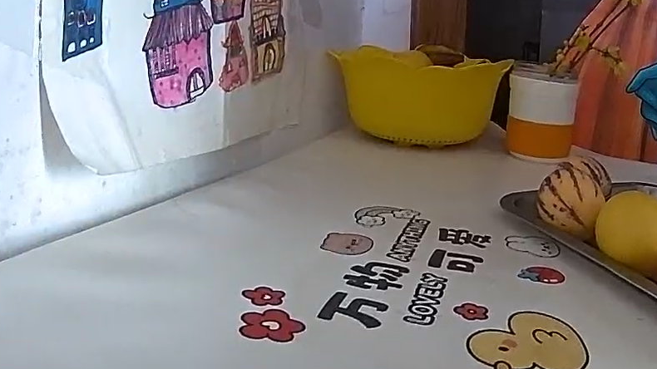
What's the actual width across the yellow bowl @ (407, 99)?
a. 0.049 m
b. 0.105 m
b.
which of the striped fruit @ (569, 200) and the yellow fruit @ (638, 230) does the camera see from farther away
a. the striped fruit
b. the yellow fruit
a.
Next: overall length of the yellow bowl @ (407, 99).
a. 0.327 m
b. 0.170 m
b.
